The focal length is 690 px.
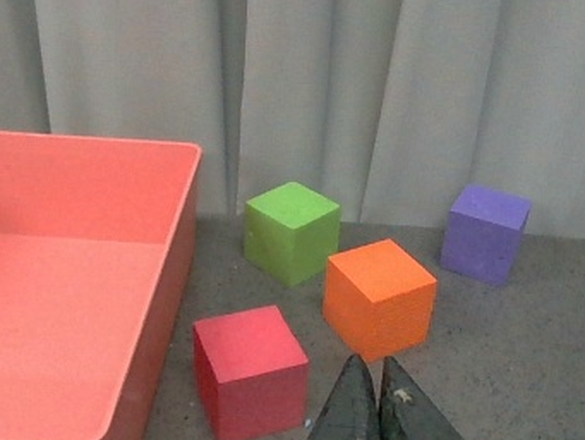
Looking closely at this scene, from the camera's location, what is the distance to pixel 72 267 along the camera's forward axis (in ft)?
1.986

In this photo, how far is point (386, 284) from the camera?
0.503 meters

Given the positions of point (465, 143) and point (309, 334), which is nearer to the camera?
point (309, 334)

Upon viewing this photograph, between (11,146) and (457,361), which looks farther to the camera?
(11,146)

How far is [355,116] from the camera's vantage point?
660 millimetres

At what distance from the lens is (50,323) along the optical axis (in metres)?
0.538

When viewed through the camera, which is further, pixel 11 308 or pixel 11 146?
pixel 11 146

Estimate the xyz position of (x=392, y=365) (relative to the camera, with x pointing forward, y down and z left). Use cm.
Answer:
(9.6, 2.1, -1.4)

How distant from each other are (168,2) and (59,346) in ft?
0.987

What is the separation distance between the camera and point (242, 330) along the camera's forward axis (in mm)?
448

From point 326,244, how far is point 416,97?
0.510 feet

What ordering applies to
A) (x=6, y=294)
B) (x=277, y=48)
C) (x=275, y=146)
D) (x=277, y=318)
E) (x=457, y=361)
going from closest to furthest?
(x=277, y=318), (x=457, y=361), (x=6, y=294), (x=277, y=48), (x=275, y=146)

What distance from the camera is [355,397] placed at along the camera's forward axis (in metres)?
0.086

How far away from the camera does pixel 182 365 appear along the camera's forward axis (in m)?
0.504

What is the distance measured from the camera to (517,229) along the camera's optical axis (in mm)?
578

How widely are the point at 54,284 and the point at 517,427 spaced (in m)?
0.388

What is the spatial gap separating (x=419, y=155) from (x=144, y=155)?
0.254 meters

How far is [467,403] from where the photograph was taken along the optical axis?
1.594 feet

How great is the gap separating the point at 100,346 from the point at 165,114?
23.5 cm

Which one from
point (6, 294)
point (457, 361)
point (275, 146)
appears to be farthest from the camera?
point (275, 146)

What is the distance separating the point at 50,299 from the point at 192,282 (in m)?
0.118

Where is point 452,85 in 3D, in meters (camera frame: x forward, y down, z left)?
(0.614, -0.119, -0.142)

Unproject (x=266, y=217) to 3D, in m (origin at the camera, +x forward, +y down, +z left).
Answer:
(0.588, -0.002, 0.022)
